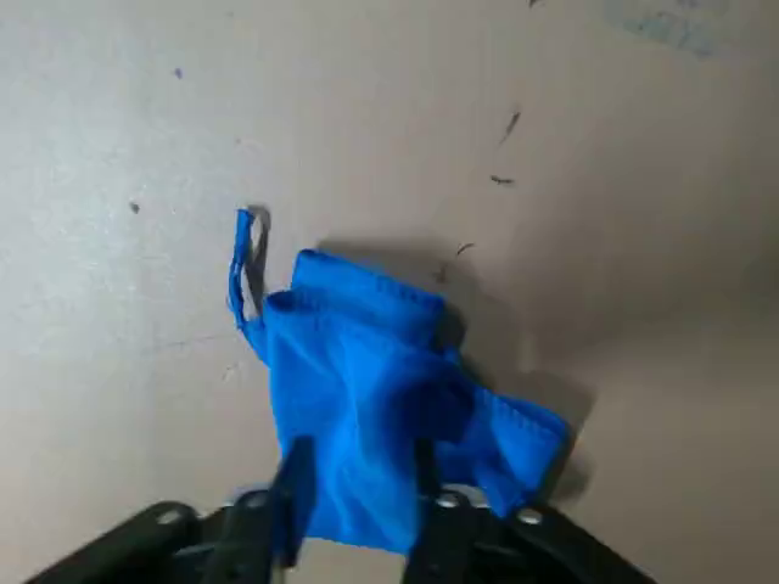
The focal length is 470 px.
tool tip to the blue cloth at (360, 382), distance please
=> 2.5 centimeters from the fingertips.
